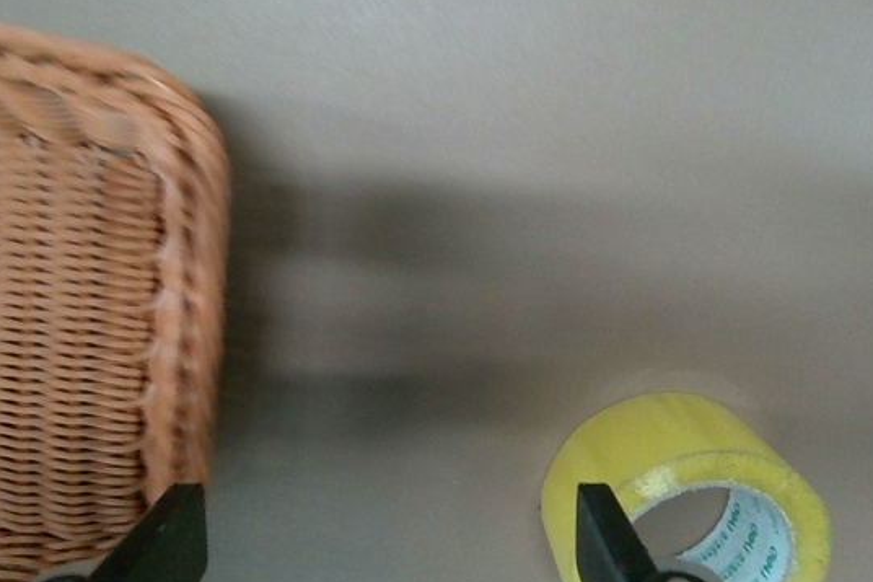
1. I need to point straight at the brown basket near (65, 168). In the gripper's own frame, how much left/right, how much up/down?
left by 5.0 inches; up by 3.5 inches
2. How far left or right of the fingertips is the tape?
right by 3.9 inches
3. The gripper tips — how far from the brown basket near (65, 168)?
6.8 inches
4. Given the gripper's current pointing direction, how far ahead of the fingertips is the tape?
3.1 inches
